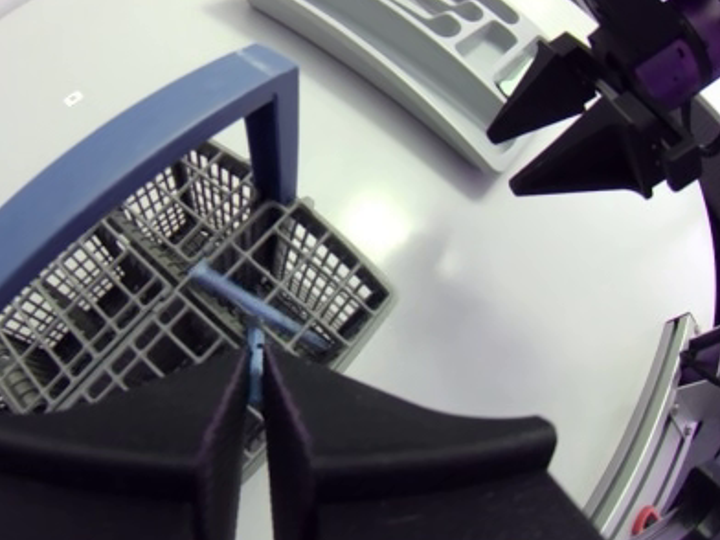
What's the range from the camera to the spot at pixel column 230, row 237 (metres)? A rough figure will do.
0.17 m
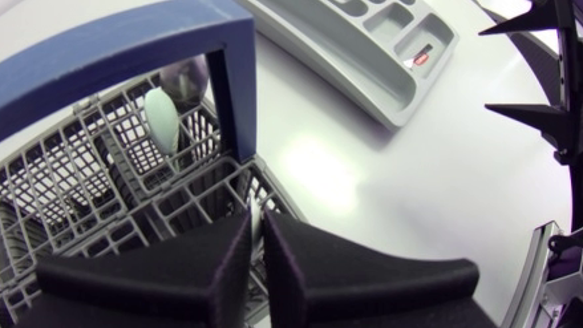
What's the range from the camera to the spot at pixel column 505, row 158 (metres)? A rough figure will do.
0.36 m
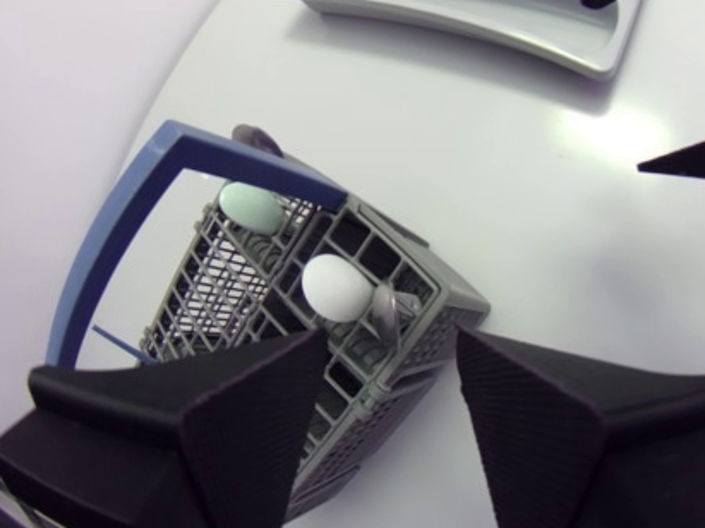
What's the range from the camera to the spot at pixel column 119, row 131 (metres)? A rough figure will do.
0.55 m
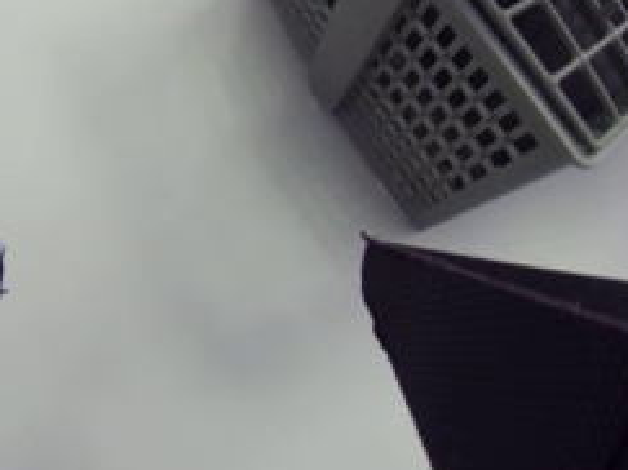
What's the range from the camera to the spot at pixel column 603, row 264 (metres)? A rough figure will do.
0.26 m
